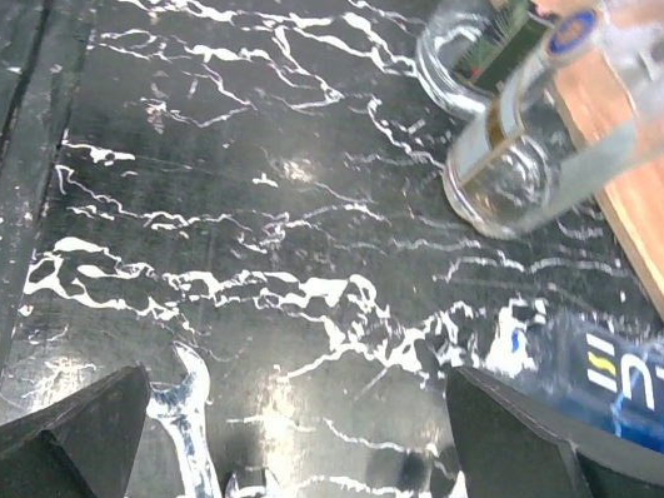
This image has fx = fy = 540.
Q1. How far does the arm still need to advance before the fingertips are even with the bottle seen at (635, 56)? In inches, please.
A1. 6.5 inches

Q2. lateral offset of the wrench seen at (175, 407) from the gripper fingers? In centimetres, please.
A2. 7.1 centimetres to the left

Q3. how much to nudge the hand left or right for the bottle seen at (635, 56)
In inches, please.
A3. 6.3 inches to the right

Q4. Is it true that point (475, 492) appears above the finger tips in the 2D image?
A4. no

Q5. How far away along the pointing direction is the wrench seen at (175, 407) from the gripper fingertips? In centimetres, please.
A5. 7.6 centimetres

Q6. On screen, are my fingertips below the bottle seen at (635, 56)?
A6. yes

